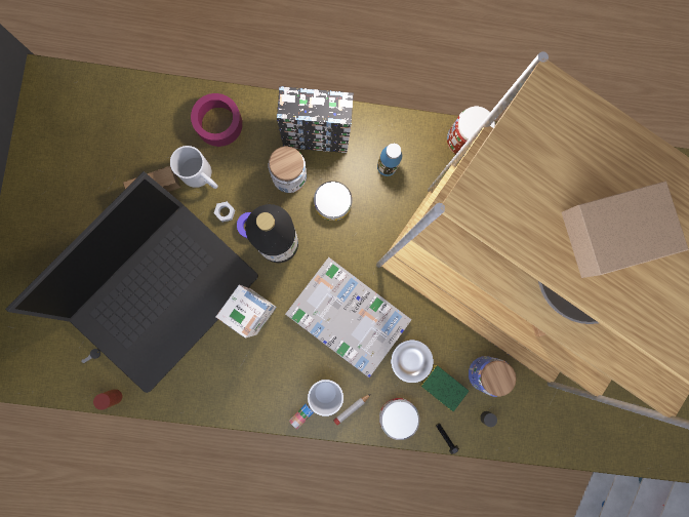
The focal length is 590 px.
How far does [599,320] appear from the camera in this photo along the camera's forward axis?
0.63 m

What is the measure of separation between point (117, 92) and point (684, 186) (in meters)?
1.17

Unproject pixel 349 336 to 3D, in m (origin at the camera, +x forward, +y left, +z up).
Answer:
(1.297, -0.010, -0.171)

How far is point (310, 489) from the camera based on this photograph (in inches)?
85.19

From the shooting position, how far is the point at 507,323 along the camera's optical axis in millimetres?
1084

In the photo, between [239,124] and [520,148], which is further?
[239,124]

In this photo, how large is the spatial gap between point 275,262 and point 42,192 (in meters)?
0.53

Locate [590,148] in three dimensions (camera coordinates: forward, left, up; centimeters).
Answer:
(64.7, -27.0, 12.1)

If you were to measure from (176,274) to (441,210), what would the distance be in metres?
0.82

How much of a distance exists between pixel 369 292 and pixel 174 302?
423 millimetres

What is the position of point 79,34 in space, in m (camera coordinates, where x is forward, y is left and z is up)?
(2.298, 1.013, 0.857)

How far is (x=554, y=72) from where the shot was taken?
65.4 centimetres

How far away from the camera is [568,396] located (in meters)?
1.32

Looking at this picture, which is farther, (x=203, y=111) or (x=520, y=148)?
(x=203, y=111)

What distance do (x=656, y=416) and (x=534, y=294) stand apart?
0.27m

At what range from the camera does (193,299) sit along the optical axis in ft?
4.25

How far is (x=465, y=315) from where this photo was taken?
51.68 inches

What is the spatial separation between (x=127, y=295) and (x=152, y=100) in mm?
442

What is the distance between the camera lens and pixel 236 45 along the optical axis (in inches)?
91.16

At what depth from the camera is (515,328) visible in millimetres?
1084
